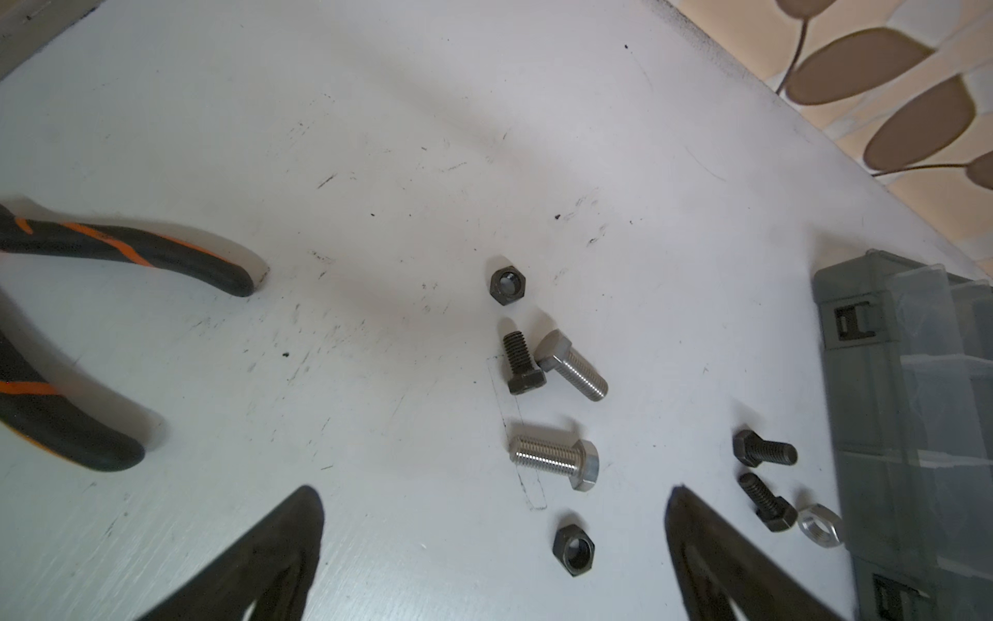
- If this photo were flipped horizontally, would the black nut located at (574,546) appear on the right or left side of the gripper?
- Left.
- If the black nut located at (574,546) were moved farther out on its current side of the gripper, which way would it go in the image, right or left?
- Right.
